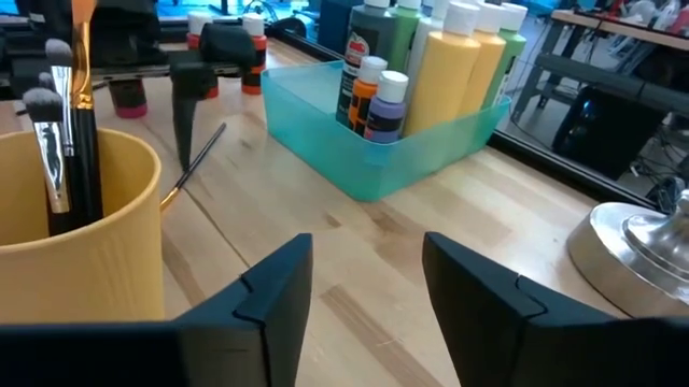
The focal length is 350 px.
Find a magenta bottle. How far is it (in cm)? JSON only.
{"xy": [385, 109], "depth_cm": 32.5}
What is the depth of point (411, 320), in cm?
23.1
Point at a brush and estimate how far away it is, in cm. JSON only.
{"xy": [84, 128], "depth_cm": 15.6}
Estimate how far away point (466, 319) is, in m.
0.080
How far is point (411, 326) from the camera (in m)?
0.227
